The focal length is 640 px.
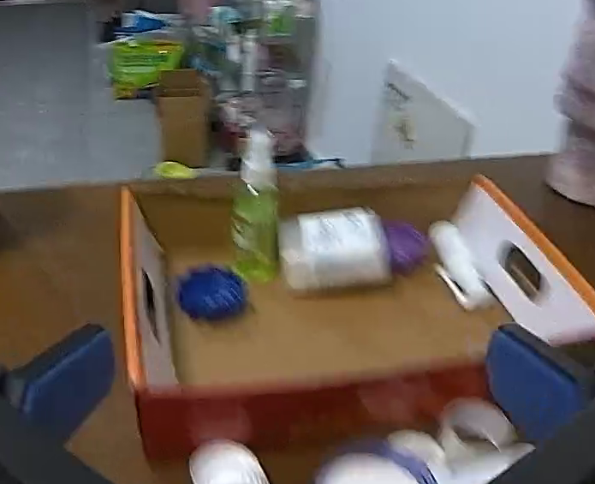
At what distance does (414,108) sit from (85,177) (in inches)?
48.70

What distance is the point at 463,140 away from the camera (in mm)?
1350

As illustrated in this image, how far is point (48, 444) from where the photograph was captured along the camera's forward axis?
0.245ft

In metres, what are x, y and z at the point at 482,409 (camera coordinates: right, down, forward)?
(0.122, 0.114, 0.406)

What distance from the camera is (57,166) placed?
222.7cm

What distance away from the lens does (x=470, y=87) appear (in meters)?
1.328

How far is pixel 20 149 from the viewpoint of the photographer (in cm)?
231.2

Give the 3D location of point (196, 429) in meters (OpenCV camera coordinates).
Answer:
(-0.059, 0.110, 0.361)

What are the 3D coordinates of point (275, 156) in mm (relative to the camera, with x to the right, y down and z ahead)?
(-82, -313, 2336)

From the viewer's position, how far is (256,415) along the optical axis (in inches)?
14.33

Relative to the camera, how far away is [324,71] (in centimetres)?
208.5

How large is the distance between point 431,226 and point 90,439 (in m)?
0.369

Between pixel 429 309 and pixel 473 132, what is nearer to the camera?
pixel 429 309

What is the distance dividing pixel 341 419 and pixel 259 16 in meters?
1.807

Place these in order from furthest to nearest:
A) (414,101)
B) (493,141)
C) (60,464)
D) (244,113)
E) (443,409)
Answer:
(244,113) → (414,101) → (493,141) → (443,409) → (60,464)

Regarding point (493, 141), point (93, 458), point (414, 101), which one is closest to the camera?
point (93, 458)

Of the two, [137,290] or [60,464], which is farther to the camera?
[137,290]

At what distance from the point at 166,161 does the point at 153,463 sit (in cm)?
196.5

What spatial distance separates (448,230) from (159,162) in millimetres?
1879

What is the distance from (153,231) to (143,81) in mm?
2364

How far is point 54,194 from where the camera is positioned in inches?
24.70

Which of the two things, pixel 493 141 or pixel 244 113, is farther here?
pixel 244 113

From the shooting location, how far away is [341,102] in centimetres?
198.9
